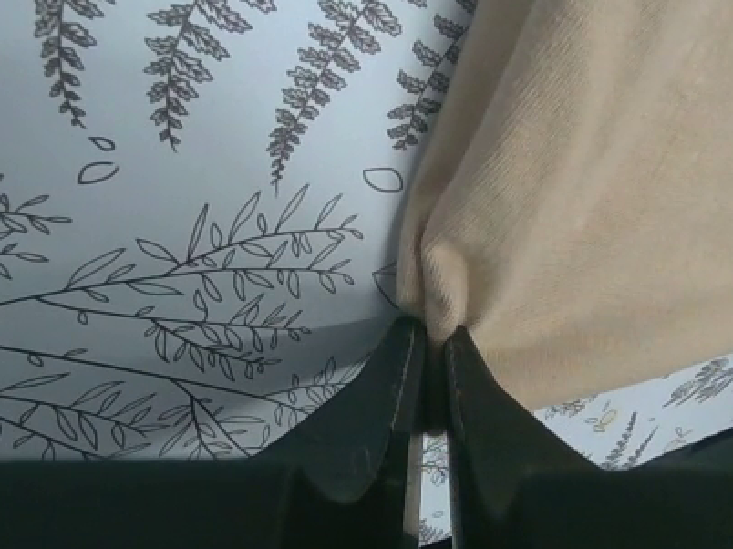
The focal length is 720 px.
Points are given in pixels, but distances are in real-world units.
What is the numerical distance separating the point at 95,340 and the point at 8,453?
24mm

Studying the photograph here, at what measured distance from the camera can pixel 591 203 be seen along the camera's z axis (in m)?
0.14

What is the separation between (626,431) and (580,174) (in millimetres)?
151

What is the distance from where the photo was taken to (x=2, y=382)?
0.364 feet

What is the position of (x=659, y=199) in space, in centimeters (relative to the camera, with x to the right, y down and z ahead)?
(6.7, -1.7, 15.7)

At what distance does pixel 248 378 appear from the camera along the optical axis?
136mm

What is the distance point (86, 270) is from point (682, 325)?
0.16 m

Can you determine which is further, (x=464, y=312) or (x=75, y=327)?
(x=464, y=312)

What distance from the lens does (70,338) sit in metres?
0.11

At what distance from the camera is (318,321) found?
0.447 feet

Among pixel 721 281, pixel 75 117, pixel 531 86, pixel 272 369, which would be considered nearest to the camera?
pixel 75 117

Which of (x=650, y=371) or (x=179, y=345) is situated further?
(x=650, y=371)

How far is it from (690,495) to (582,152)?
0.10 meters

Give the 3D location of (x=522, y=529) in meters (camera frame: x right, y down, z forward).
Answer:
(0.009, 0.015, 0.042)

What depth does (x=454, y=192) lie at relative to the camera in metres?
0.12

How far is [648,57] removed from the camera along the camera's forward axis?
123 mm

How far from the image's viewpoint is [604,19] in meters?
0.11

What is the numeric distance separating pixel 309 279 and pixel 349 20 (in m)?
0.05

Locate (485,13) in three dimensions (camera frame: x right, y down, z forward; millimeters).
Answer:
(19, -41, 109)

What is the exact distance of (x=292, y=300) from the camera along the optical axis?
12.9 cm

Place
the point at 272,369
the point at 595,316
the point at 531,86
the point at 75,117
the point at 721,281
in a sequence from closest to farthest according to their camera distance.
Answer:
the point at 75,117 → the point at 531,86 → the point at 272,369 → the point at 595,316 → the point at 721,281

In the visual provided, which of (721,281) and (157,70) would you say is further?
(721,281)

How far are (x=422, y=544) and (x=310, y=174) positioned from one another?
146 millimetres
